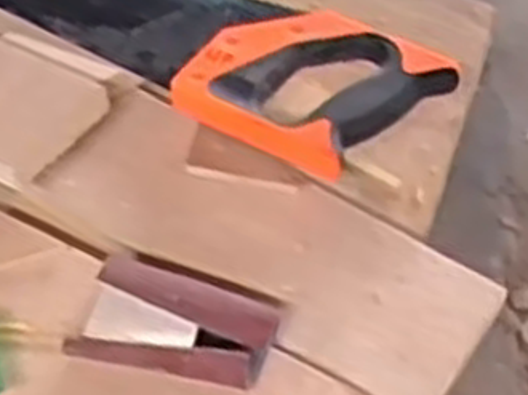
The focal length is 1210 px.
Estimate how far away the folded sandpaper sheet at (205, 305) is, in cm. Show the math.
Opposite edges: (98, 280), (276, 337)
Actual span ≈ 10.0 cm
Span in the image = √((276 - 98)² + (337 - 280)²) = 187 px
Distance = focal length · actual span / span in the image = 1210 · 10.0 / 187 = 64.7 cm
